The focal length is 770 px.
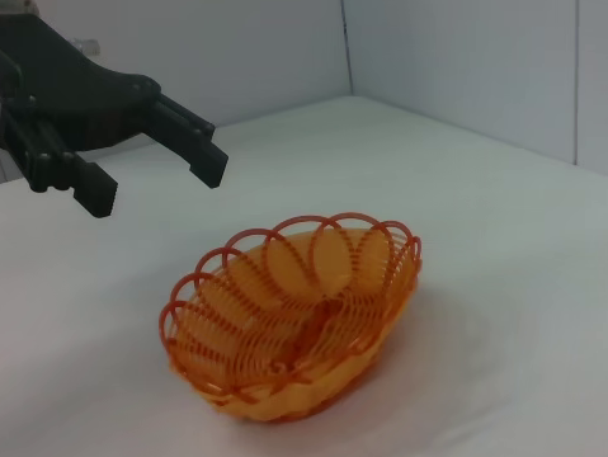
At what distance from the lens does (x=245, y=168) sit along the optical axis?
775mm

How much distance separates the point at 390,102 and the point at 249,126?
0.17 m

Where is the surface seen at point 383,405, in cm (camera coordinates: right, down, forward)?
(4.1, 9.1, 39.4)

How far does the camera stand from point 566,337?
42.4 centimetres

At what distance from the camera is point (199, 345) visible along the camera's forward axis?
39.9cm

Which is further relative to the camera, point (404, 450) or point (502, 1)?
point (502, 1)

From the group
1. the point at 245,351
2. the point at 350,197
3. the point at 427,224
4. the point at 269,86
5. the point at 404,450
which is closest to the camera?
the point at 404,450

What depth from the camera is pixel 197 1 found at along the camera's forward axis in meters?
0.87

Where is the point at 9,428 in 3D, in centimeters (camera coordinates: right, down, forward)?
(-15.7, 10.7, 42.8)

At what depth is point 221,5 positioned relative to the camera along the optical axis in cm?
88.5

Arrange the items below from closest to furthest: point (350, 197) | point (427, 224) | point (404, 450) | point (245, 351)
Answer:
1. point (404, 450)
2. point (245, 351)
3. point (427, 224)
4. point (350, 197)

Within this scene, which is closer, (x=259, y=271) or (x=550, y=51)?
(x=259, y=271)

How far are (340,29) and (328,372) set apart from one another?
68.2cm

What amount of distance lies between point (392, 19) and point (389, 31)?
0.058 ft

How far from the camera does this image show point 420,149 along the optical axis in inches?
29.62

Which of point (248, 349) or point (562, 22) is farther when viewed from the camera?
point (562, 22)

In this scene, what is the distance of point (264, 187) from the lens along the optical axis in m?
0.72

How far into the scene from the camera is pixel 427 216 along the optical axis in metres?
0.60

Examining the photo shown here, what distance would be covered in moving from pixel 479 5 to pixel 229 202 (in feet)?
0.96

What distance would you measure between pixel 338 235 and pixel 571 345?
5.70 inches

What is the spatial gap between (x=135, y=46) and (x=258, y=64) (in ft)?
0.48

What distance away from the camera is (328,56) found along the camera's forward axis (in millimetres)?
964

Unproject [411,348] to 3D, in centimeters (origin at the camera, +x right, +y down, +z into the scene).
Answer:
(6.2, 6.9, 43.7)
